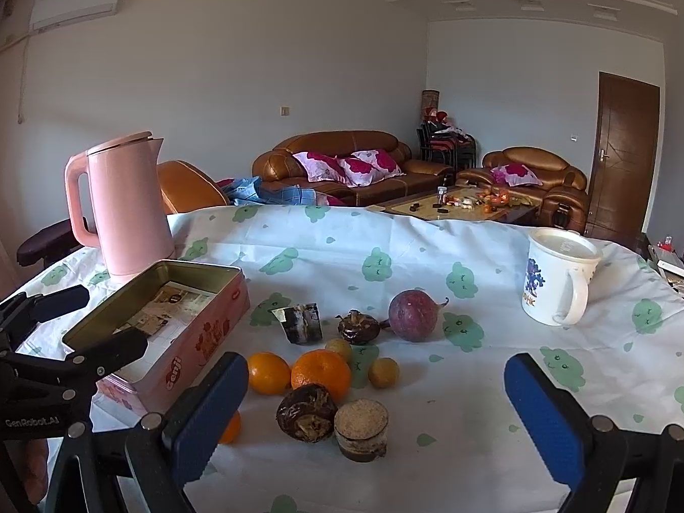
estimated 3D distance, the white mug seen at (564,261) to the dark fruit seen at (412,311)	0.173m
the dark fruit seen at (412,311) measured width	0.049m
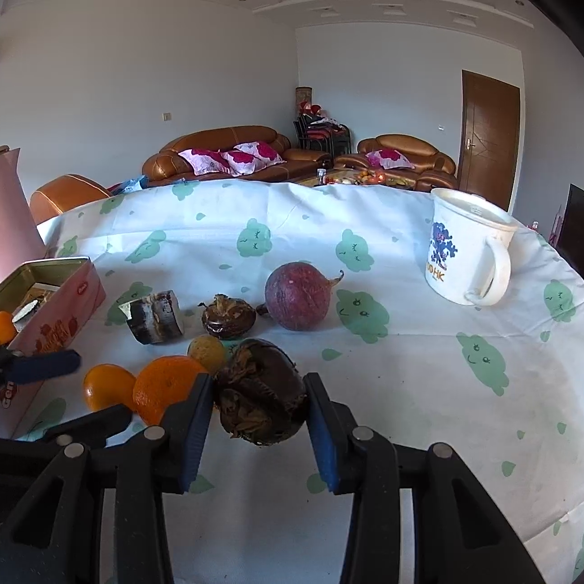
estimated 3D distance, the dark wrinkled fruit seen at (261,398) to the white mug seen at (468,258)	0.225m
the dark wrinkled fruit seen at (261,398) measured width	0.036m
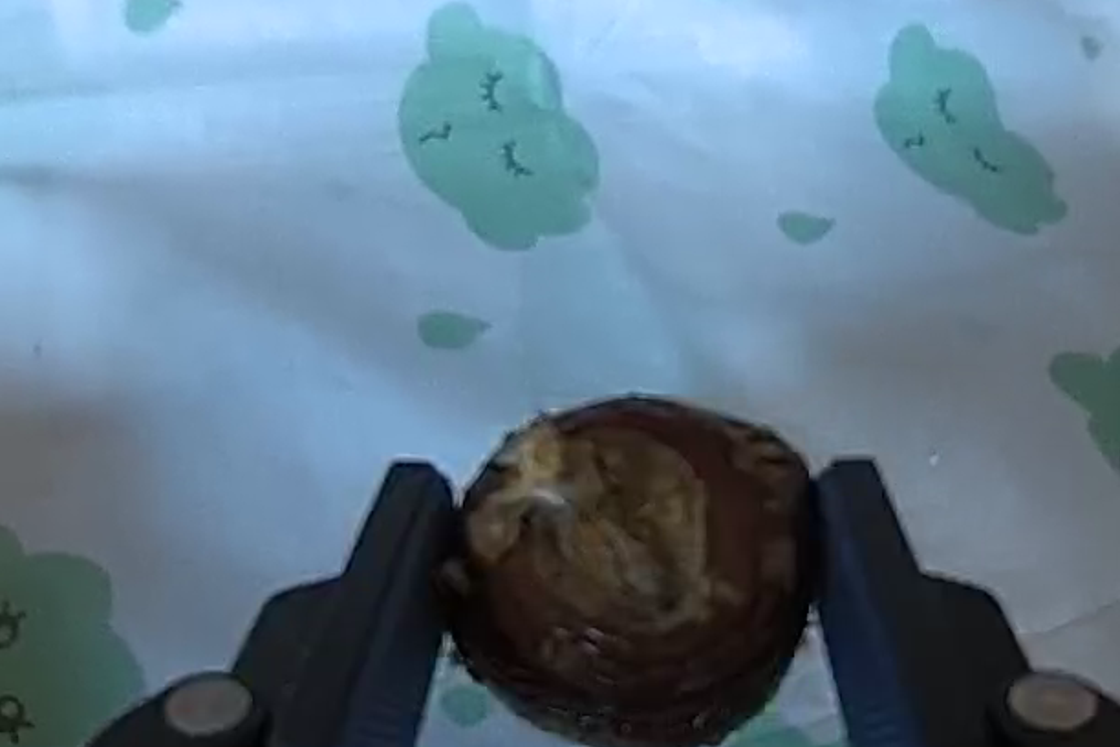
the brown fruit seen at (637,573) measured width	0.035m
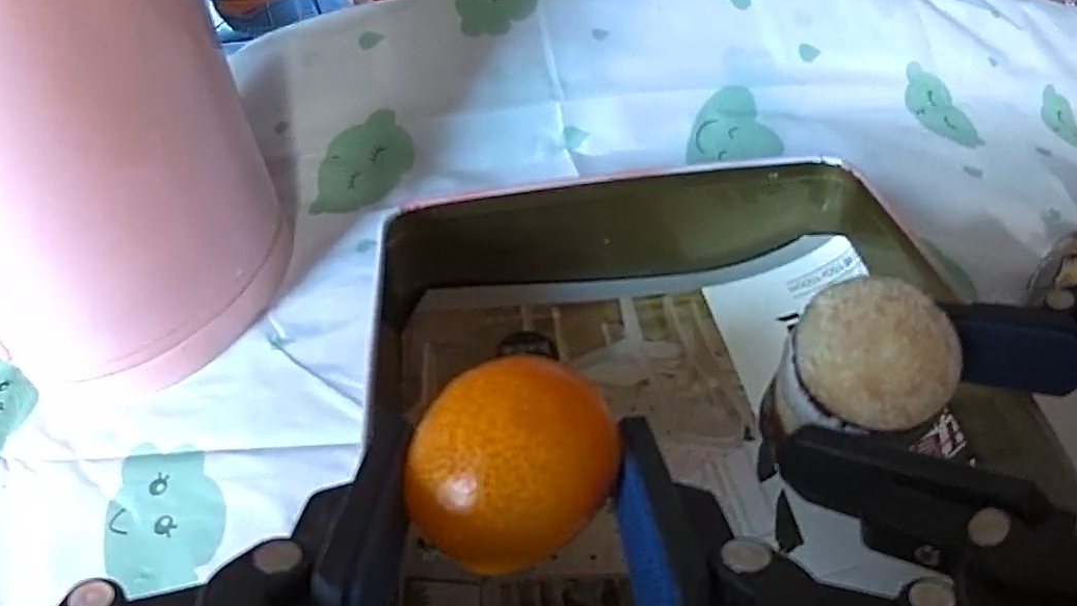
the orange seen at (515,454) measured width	0.032m
